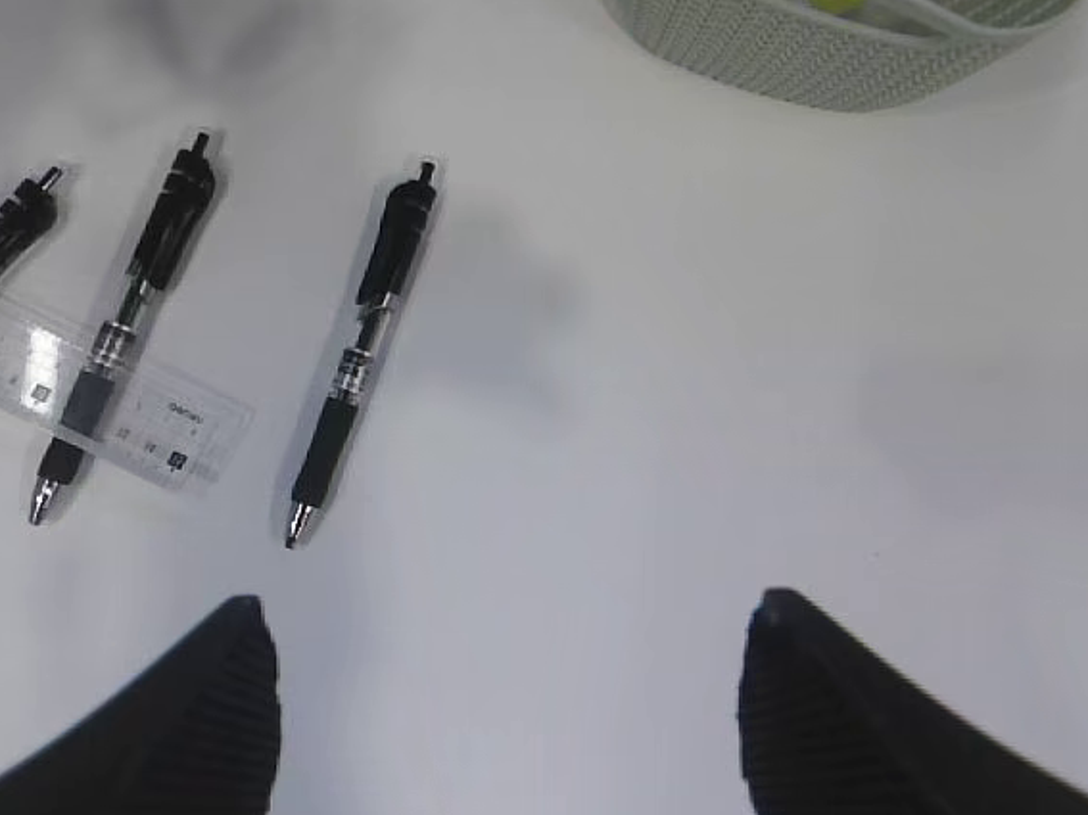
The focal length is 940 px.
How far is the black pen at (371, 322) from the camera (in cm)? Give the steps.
True span ≈ 14.6 cm
Endpoints: (297, 544), (424, 164)
Span in the image = √((424 - 297)² + (544 - 164)²) = 401 px
Distance = focal length · true span / span in the image = 940 · 14.6 / 401 = 34.2 cm
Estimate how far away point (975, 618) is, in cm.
35.2
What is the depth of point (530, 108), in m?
0.358
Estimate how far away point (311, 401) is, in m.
0.337
